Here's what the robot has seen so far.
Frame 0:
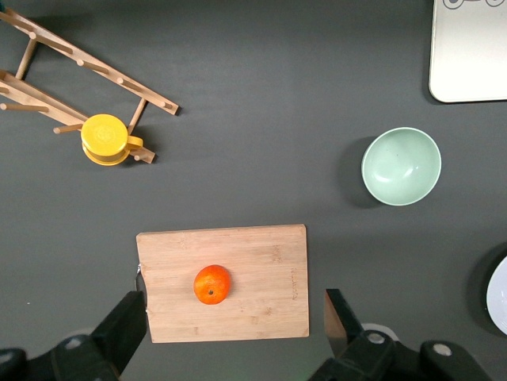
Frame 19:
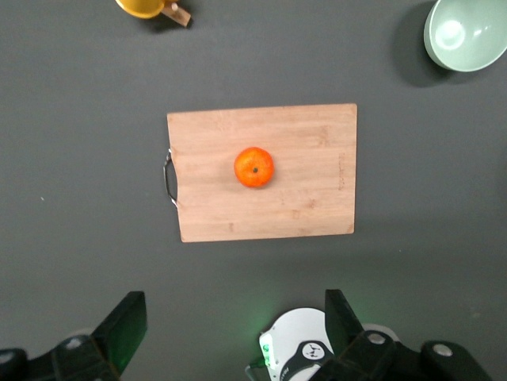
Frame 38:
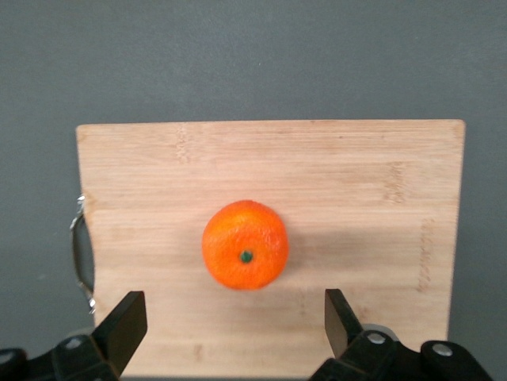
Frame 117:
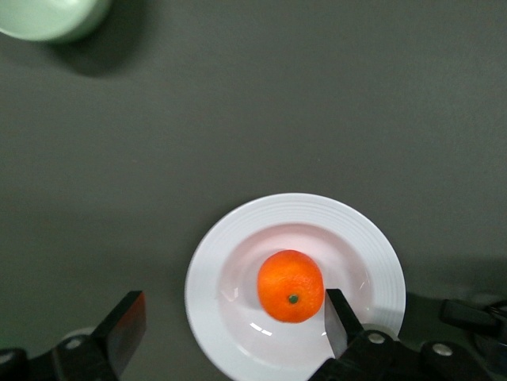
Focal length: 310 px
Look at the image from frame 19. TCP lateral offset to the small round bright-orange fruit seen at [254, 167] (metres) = right: 0.008
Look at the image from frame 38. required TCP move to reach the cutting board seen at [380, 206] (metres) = right: 0.118 / up: 0.042 / forward: 0.106
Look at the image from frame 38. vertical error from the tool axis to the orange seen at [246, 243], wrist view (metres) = up: 0.022
